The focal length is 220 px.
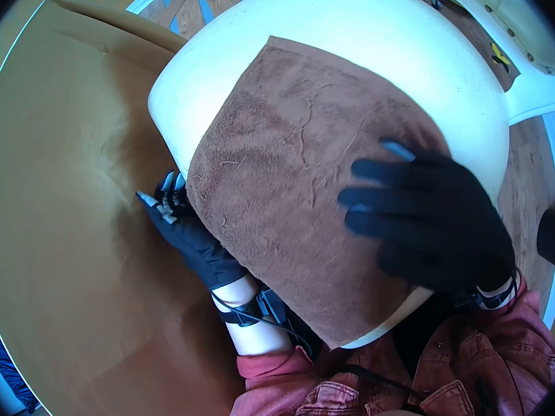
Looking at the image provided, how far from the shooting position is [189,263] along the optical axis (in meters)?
0.28

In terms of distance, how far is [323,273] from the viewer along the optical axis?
8.09 inches

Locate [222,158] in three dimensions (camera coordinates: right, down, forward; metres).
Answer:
(-0.057, -0.052, 0.216)

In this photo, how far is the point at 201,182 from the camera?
0.771ft

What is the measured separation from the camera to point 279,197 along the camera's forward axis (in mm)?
210

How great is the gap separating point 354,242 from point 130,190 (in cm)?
31.4

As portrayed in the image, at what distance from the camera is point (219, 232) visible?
0.25 metres

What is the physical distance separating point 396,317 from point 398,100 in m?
0.23

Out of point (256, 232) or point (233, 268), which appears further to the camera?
point (233, 268)

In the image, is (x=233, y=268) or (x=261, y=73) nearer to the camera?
(x=261, y=73)

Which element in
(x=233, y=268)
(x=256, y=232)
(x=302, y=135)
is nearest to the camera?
(x=302, y=135)

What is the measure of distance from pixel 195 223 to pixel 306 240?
146 millimetres

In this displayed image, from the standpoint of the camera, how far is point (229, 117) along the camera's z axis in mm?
214

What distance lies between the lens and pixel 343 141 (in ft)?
0.61

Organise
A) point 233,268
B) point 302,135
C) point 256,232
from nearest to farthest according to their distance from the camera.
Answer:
point 302,135 → point 256,232 → point 233,268

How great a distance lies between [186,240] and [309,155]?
181mm

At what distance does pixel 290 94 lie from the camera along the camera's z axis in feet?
0.64

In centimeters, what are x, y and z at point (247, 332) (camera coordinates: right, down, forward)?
(-4.4, 18.6, 28.2)

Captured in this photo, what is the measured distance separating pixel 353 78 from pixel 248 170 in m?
0.14

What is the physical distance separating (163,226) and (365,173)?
0.24 metres

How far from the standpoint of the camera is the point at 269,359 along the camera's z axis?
0.27m

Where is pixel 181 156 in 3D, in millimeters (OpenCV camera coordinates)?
(-125, -67, 256)

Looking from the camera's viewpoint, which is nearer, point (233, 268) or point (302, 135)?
point (302, 135)
